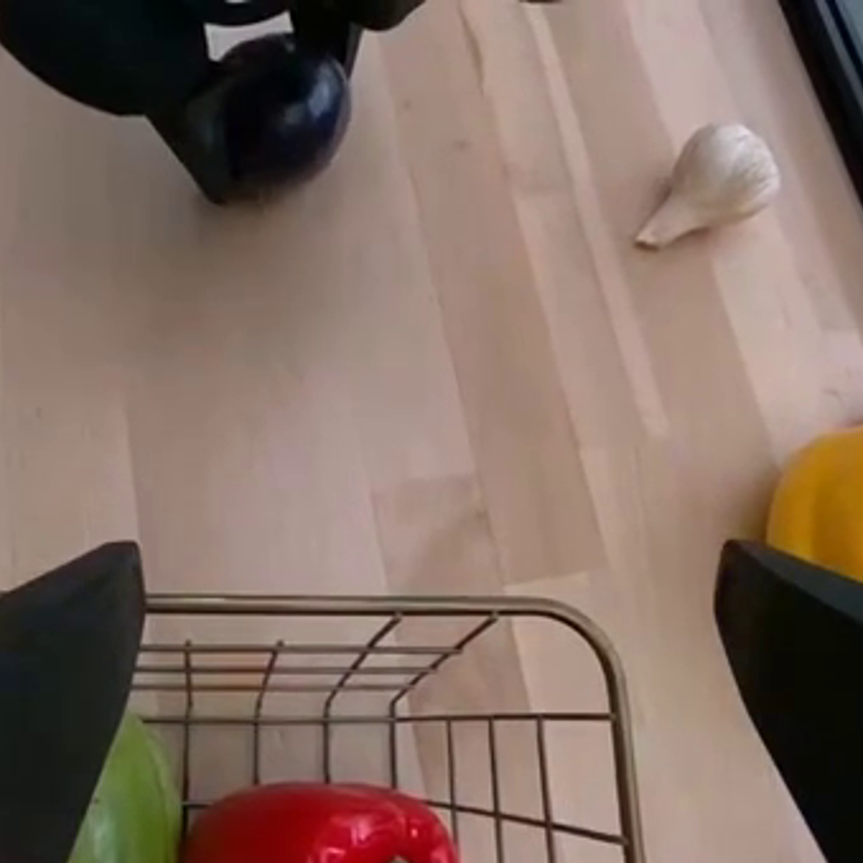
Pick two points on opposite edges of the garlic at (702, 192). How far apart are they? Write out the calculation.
True size ≈ 3.9 cm
Edges: (687, 146), (714, 226)
Apparent size = sqrt((714 - 687)^2 + (226 - 146)^2) = 84 px
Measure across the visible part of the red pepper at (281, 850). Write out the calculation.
True size ≈ 7.8 cm
Edges: (184, 850), (454, 850)
Apparent size = 454 - 184 = 270 px
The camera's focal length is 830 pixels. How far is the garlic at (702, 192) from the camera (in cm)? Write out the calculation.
Distance = focal length * true size / apparent size = 830 * 3.9 / 84 = 38.5 cm
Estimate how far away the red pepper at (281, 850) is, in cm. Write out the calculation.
Distance = focal length * true size / apparent size = 830 * 7.8 / 270 = 24.0 cm
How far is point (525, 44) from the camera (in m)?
0.435
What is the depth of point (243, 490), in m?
0.332
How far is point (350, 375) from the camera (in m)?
0.356
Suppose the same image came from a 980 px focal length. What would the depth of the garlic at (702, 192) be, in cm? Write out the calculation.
Distance = focal length * true size / apparent size = 980 * 3.9 / 84 = 45.5 cm
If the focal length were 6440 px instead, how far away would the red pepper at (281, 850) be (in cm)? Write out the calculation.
Distance = focal length * true size / apparent size = 6440 * 7.8 / 270 = 186.0 cm
